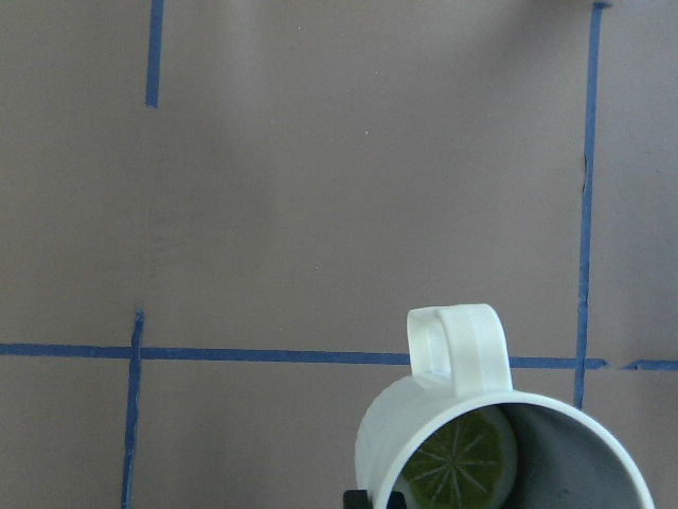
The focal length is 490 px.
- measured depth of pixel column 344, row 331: 43 centimetres
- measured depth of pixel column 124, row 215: 41 centimetres
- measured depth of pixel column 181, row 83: 42 centimetres
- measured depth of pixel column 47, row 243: 40 centimetres
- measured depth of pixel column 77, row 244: 41 centimetres
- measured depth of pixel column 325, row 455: 43 centimetres
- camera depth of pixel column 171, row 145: 42 centimetres
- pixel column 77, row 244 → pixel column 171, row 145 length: 11 centimetres
